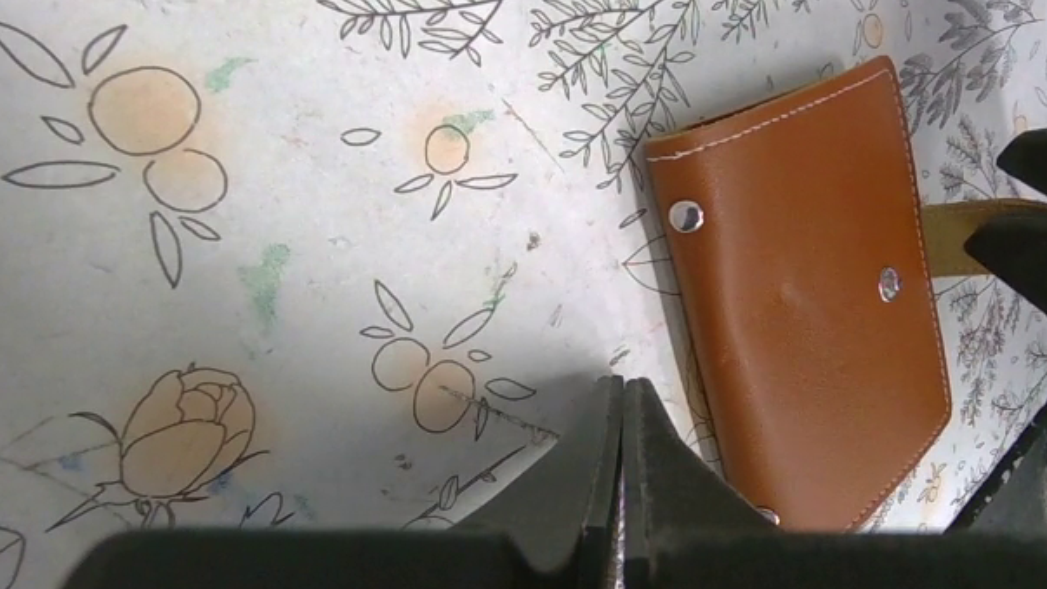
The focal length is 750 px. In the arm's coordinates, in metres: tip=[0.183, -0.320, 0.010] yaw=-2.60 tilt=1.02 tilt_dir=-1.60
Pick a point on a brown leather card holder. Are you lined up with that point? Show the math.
Brown leather card holder: at (782, 183)
Going straight down, the gripper lands at: (613, 387)
Offset right in the picture ~ 0.031 m
Offset up in the picture ~ 0.042 m
Picture right, in the arm's axes = (cos(yaw), sin(yaw)) = (cos(-2.60), sin(-2.60)) = (-0.857, -0.516)
Picture up, in the arm's axes = (-sin(yaw), cos(yaw)) = (0.516, -0.857)
Move = offset right * picture right + offset up * picture up = 0.031 * (-0.857, -0.516) + 0.042 * (0.516, -0.857) = (-0.005, -0.052) m
New position = tip + move = (0.183, -0.320) + (-0.005, -0.052) = (0.178, -0.372) m
Length of the move = sqrt((-0.005)**2 + (-0.052)**2) = 0.052 m
Lined up (within 0.02 m)? 0.052 >= 0.02, so no
